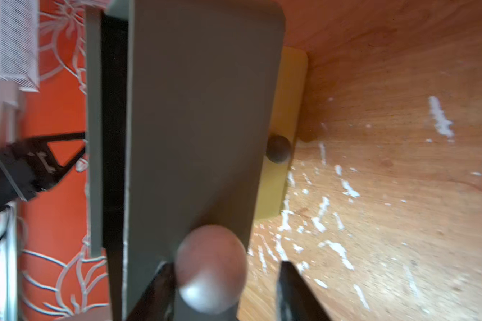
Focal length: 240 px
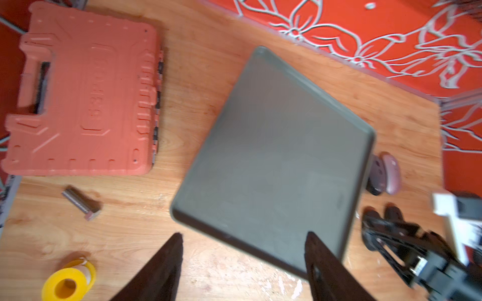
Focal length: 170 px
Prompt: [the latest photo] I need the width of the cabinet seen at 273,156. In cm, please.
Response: 20.3 centimetres wide.

